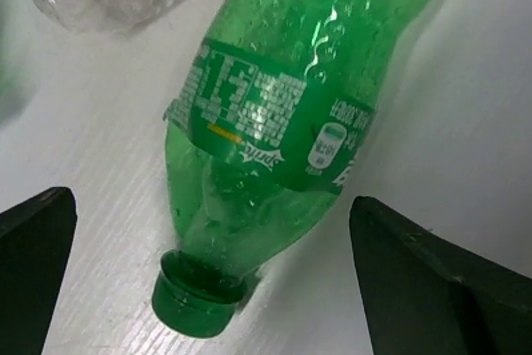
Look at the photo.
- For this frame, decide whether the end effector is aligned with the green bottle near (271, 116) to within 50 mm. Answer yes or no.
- yes
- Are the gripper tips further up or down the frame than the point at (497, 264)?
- Up.
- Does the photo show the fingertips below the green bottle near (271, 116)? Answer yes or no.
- Yes.
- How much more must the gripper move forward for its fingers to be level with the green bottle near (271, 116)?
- 0.7 in forward.
